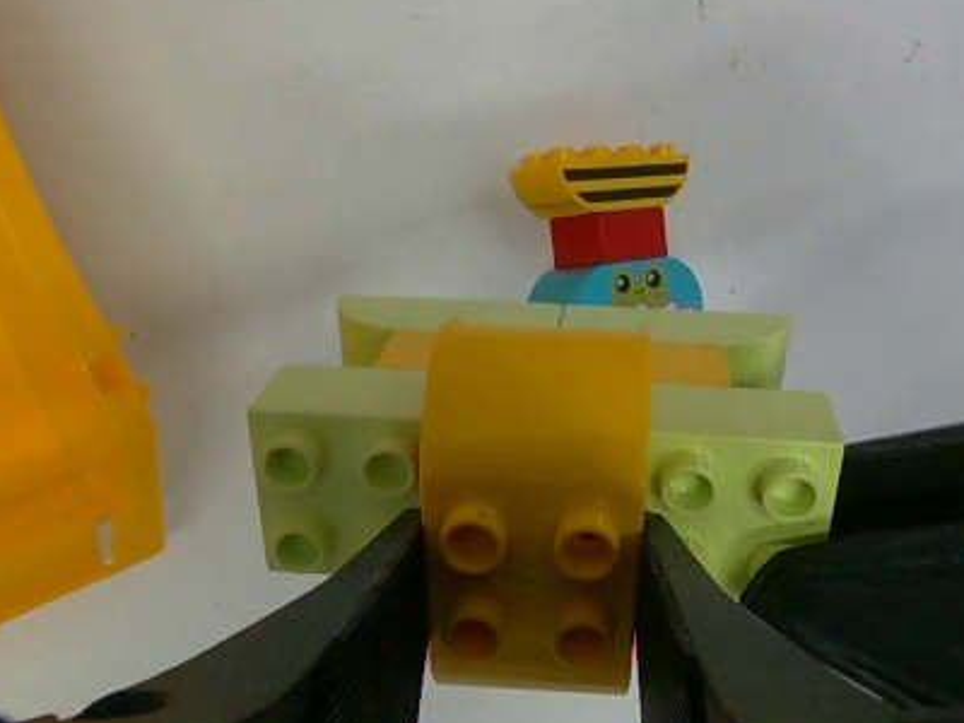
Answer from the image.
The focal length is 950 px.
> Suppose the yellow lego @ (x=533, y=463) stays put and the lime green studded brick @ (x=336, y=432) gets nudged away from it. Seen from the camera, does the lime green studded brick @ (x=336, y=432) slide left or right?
Left
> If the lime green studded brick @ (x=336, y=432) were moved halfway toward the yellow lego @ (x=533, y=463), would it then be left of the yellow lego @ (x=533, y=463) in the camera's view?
Yes
